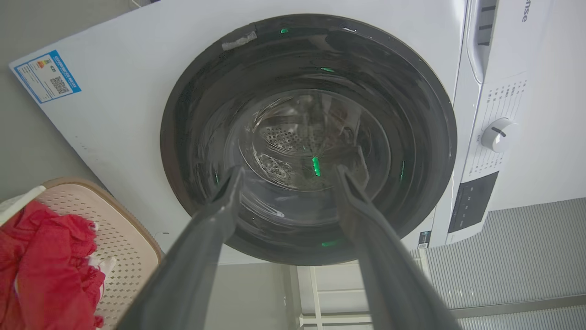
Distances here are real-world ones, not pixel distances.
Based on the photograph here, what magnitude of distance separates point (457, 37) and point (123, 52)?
0.491 metres

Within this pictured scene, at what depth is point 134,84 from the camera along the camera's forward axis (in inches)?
14.19

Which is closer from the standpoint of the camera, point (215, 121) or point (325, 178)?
point (215, 121)

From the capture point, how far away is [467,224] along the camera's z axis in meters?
0.529

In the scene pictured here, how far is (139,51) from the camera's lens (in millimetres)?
331

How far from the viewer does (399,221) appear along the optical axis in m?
0.434

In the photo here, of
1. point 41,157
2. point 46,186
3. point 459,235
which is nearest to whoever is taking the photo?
point 46,186

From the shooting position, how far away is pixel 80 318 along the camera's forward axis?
0.348 m

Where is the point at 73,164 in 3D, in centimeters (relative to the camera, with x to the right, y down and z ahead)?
(-46.4, 1.5, 46.1)

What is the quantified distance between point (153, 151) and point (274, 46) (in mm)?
311

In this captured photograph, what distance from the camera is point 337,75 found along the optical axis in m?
0.314

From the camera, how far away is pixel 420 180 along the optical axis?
15.31 inches

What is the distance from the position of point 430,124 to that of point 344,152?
15.3 cm

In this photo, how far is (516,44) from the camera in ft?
1.029

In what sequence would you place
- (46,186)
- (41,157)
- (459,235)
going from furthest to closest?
(459,235) → (41,157) → (46,186)

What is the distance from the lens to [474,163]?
43.0cm

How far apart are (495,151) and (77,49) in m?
0.726

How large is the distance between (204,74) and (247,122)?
0.106m

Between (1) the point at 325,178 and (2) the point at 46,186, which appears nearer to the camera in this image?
(2) the point at 46,186

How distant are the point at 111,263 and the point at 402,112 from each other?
63.9 cm

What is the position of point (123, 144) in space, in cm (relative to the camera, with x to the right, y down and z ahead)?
(-32.7, -2.6, 43.0)

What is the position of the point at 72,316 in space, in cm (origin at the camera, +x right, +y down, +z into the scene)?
(-35.6, 25.9, 33.7)

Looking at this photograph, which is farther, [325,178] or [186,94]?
[325,178]
